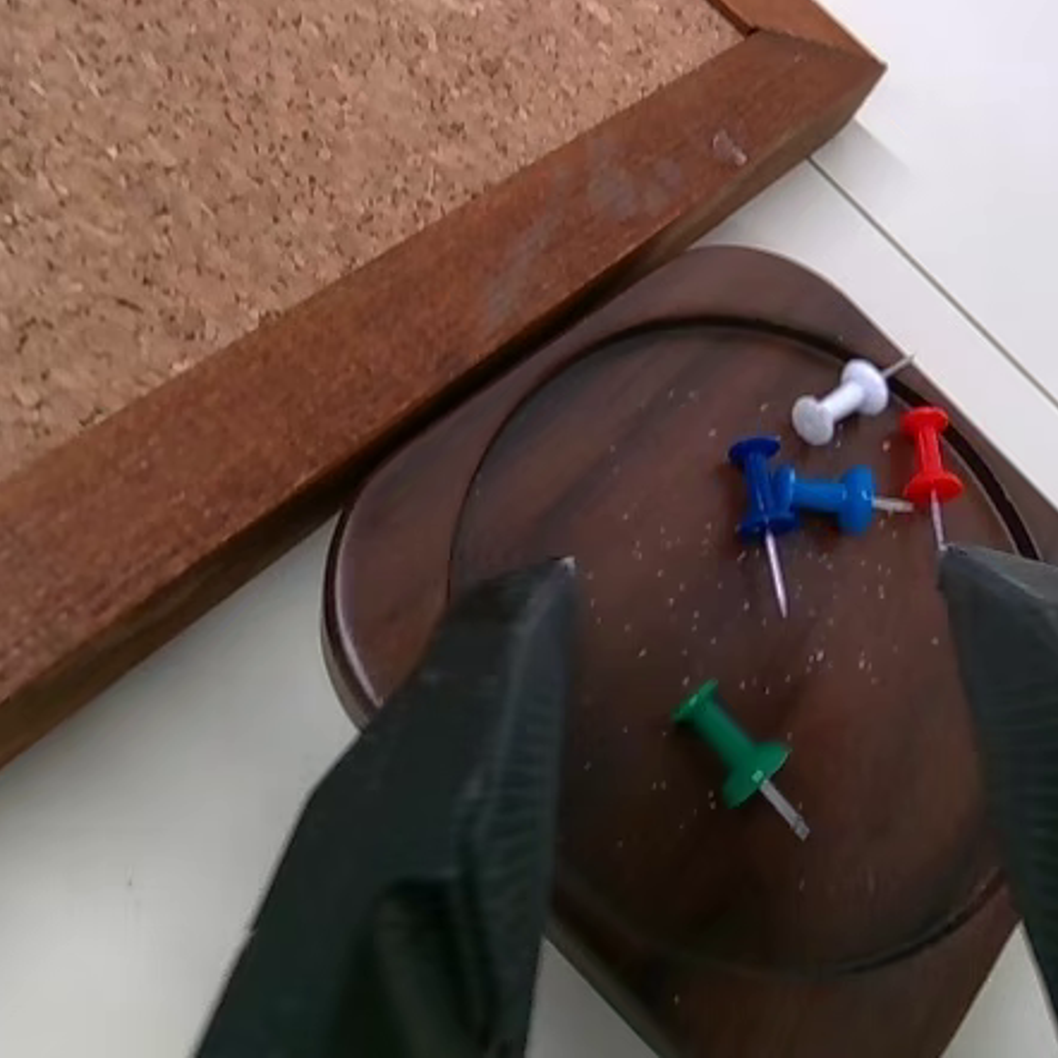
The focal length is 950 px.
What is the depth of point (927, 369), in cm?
16.1
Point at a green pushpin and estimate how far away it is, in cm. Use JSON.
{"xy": [752, 759], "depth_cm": 11.0}
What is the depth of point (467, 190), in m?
0.126
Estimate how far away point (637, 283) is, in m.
0.129
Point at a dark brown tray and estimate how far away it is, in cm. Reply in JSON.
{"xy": [740, 939], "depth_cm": 10.4}
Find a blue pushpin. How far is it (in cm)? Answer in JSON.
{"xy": [848, 496], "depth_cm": 12.9}
